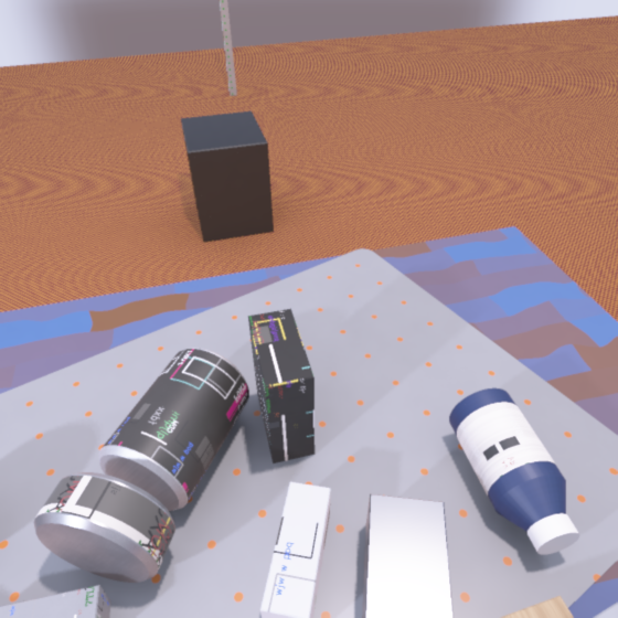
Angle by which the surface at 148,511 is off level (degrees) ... 52
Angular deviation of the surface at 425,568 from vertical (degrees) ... 90
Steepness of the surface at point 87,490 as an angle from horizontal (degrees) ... 3
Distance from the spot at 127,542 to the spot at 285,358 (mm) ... 156
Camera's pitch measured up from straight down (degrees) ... 49
